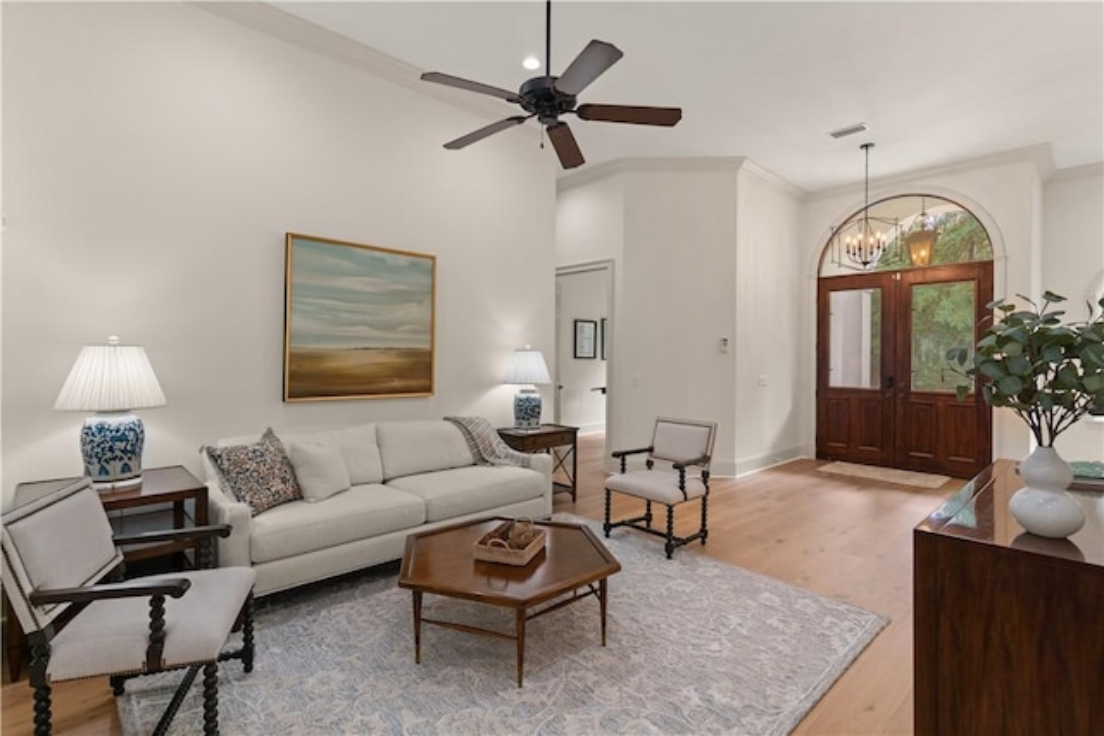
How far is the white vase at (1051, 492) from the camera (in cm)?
147.9
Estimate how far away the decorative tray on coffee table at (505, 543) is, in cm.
260.0
